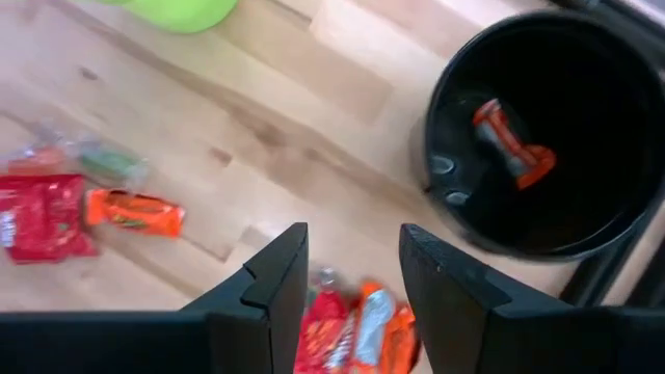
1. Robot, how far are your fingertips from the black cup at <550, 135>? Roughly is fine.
25 cm
